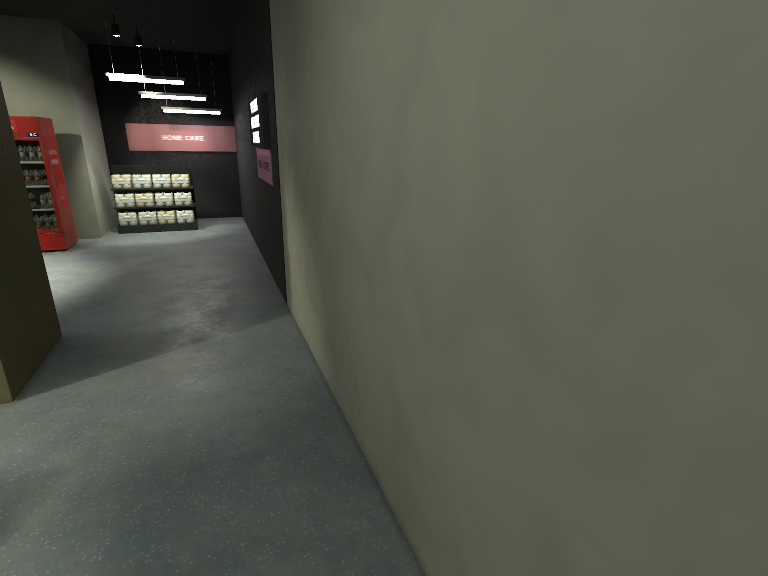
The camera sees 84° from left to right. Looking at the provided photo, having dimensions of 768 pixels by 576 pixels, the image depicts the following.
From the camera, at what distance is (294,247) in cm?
365.2

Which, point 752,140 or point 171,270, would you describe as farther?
point 171,270

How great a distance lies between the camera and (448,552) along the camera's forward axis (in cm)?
144.0

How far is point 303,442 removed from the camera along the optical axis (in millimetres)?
2367

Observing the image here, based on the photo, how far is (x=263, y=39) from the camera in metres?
4.023

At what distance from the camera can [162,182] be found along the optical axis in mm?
7577

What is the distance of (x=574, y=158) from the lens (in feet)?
2.551

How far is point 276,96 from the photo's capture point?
3.719 meters

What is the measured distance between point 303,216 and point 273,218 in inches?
64.86

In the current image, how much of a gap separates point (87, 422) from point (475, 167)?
8.736 ft

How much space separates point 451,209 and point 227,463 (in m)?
1.806

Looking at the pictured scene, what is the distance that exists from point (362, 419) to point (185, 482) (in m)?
0.903

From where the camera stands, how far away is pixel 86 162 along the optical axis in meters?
6.823

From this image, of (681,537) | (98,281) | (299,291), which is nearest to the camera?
(681,537)

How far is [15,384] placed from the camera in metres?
2.731

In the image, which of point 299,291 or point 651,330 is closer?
point 651,330

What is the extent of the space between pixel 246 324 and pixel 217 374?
89.4 cm

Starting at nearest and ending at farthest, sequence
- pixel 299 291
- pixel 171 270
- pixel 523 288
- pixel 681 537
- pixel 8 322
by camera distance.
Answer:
1. pixel 681 537
2. pixel 523 288
3. pixel 8 322
4. pixel 299 291
5. pixel 171 270

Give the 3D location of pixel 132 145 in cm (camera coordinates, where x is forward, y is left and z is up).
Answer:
(832.6, 489.1, 277.1)

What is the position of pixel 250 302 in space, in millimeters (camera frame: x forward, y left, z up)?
(4426, 1380, -150)

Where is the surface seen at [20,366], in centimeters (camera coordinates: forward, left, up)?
(282.2, 239.6, -51.7)

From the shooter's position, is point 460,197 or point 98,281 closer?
point 460,197

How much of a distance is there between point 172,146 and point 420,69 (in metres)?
8.772
